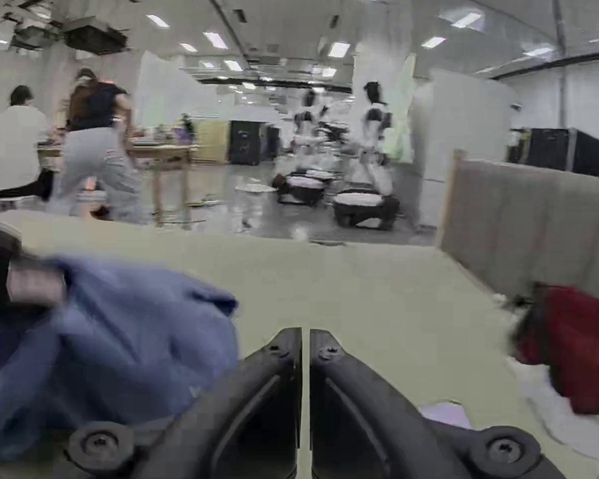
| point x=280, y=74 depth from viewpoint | 7.18 meters |
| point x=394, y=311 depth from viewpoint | 0.59 meters |
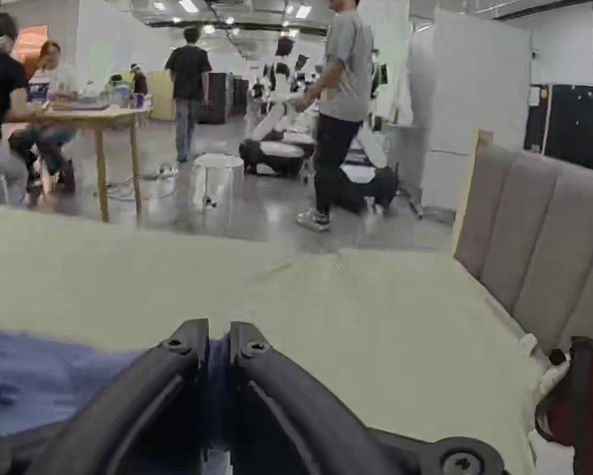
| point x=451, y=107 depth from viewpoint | 2.56 meters |
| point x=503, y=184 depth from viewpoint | 0.74 meters |
